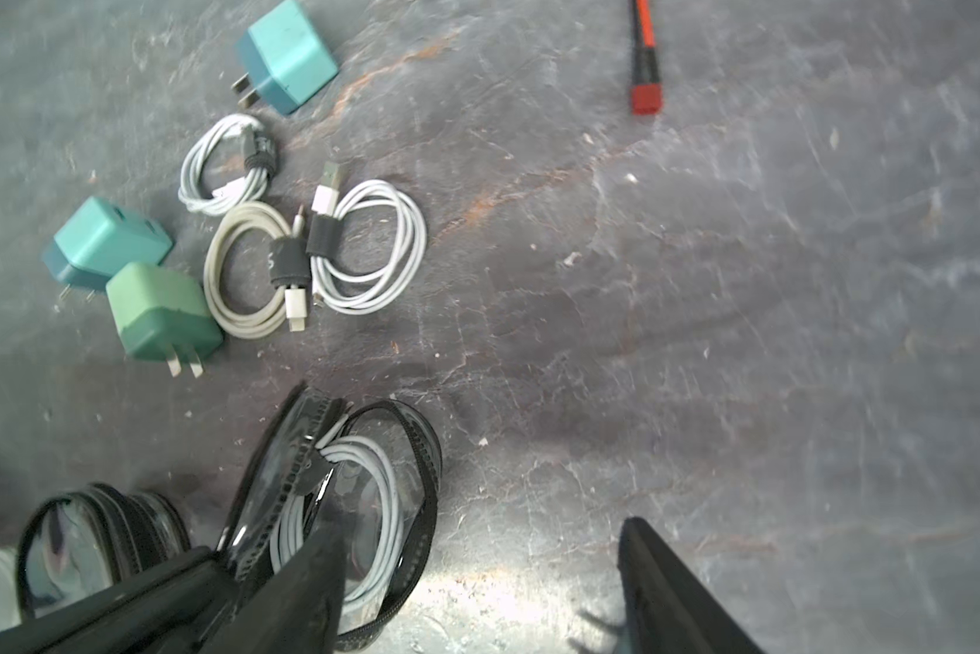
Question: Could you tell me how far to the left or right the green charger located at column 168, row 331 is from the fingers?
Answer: 16.4 cm to the left

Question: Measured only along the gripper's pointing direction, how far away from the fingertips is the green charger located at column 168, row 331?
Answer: about 12.1 cm

